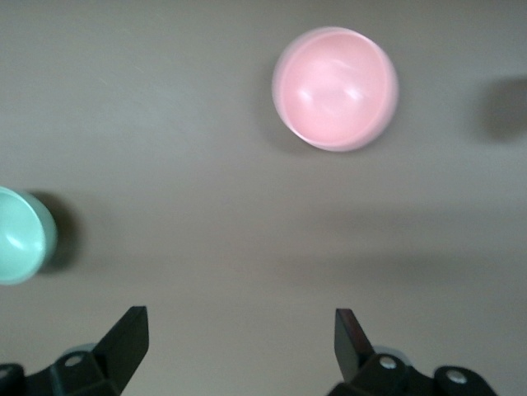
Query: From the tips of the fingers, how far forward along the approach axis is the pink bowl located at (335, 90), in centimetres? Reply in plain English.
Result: The axial distance from the jaws to the pink bowl located at (335, 90) is 27.2 centimetres.
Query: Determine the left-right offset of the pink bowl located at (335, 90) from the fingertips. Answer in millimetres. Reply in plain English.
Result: The side offset from the fingertips to the pink bowl located at (335, 90) works out to 105 millimetres to the right.
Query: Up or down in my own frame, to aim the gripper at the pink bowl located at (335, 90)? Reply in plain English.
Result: In the gripper's frame, pointing straight at the pink bowl located at (335, 90) requires the gripper to move up.
